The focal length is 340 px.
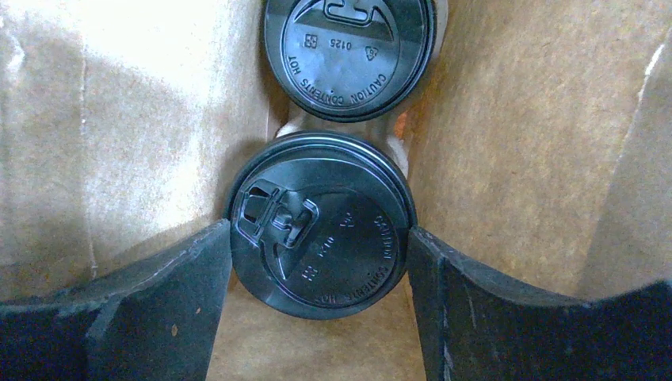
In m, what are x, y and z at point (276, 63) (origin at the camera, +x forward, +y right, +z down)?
(0.155, -0.025, -0.057)

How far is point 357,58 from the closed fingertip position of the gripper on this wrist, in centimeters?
7.8

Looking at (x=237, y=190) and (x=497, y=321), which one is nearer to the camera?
(x=497, y=321)

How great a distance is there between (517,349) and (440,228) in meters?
0.117

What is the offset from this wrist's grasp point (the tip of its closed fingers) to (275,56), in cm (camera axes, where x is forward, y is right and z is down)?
(0.5, -2.0, -7.8)

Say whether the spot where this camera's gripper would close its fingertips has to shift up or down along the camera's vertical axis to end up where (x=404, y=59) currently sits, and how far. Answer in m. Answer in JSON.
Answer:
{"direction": "up", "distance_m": 0.075}

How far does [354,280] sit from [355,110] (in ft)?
0.252

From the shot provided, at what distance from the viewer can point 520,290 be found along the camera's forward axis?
7.5 cm

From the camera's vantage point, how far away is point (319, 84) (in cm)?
15.7

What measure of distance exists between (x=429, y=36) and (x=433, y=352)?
4.87 inches

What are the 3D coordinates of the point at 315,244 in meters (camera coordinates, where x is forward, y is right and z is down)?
(0.143, -0.007, 0.023)

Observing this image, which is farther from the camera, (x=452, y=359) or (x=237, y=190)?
(x=237, y=190)

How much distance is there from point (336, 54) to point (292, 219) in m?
0.076

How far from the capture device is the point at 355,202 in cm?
13.8

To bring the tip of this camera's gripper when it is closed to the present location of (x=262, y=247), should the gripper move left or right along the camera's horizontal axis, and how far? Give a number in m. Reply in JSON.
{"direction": "left", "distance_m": 0.023}

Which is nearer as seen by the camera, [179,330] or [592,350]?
[592,350]

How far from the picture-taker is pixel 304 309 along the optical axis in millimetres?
150

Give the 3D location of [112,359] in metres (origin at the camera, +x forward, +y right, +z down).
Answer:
(0.069, -0.045, 0.035)

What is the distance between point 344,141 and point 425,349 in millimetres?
81

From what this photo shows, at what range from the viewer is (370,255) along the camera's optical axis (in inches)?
5.61

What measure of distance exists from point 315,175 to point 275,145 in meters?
0.020

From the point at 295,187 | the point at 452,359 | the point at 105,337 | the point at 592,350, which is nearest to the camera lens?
the point at 592,350

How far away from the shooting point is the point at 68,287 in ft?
0.277

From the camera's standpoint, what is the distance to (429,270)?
0.109 m

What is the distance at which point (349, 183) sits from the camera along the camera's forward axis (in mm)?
136

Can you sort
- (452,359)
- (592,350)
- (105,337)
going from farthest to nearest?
(452,359) > (105,337) > (592,350)

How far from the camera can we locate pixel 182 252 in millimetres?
106
